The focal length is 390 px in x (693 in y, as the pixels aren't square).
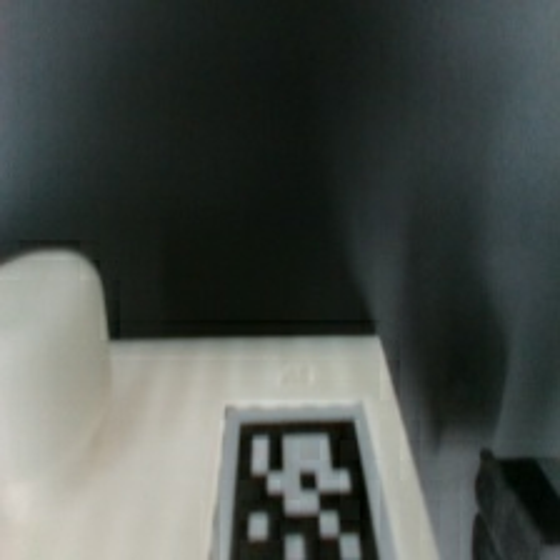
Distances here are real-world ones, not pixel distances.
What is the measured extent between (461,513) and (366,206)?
2.00 inches

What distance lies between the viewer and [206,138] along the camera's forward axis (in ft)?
0.242

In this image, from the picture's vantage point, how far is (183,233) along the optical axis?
78 millimetres

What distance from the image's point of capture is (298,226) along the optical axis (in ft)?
0.256

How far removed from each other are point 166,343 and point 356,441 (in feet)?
0.137

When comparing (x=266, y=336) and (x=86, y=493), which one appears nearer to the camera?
(x=86, y=493)

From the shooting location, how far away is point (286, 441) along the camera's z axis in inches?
2.50

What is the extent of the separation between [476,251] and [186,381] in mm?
59

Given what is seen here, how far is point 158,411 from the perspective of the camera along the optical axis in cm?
7.1

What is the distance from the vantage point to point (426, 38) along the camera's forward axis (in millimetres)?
71

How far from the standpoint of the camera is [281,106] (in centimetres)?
7.3

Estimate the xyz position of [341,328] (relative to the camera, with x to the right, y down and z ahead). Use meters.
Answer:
(0.012, 0.006, 0.083)

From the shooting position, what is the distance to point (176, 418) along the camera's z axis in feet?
0.230

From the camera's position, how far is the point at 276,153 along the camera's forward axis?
0.245ft

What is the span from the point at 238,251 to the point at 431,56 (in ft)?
0.136

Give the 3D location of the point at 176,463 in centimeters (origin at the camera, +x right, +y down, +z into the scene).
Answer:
(-1.7, 1.7, 6.4)

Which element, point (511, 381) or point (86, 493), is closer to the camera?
point (86, 493)

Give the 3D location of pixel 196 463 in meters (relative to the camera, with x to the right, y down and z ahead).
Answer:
(-0.014, 0.017, 0.064)
